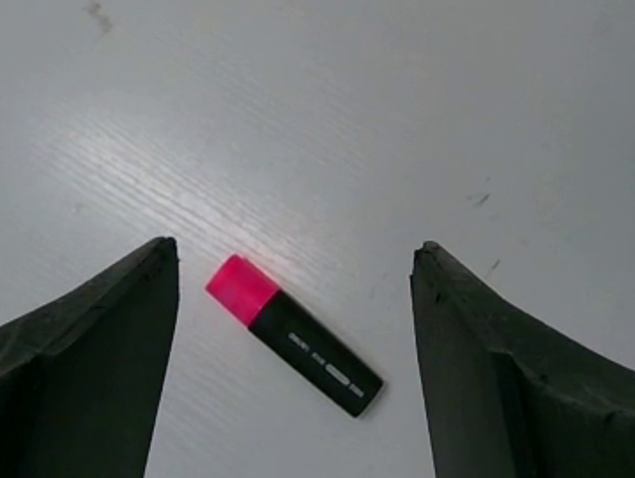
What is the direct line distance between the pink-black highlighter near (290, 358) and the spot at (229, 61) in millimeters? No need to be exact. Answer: About 177 mm
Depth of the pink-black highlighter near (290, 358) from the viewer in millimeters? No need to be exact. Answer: About 368 mm
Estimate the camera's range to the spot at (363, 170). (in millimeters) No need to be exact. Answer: About 388 mm
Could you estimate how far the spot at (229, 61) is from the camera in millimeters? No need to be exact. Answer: About 409 mm
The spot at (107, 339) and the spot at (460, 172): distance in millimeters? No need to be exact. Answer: About 301 mm
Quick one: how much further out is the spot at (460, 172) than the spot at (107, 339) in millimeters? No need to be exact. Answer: About 276 mm
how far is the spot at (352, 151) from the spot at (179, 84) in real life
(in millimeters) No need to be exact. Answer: About 114 mm
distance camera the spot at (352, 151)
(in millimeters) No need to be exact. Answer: About 390 mm
